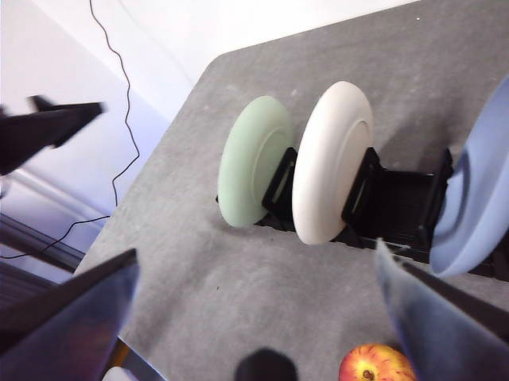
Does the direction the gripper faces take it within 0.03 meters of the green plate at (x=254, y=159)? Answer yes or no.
no

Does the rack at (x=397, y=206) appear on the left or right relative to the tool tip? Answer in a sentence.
In this image, the rack sits on the gripper's right.

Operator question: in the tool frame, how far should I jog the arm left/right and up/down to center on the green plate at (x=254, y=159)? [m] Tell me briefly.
You'd move 0.01 meters to the left and 0.06 meters down.

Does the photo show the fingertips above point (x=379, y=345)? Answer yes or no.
Yes.

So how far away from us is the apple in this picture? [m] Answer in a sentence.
The estimated depth of the apple from the camera is 0.35 meters.

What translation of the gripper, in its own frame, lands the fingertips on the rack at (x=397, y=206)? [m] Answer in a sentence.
You'd move 0.18 meters to the right, 0.12 meters down and 0.32 meters forward.

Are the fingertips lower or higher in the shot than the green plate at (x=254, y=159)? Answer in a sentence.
The fingertips are lower in the shot.

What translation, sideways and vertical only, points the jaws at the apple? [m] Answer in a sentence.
The lateral and vertical move bringing the gripper in line with the apple is 0.11 meters to the right and 0.21 meters down.

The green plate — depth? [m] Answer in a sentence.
The photo places the green plate at a depth of 0.47 meters.

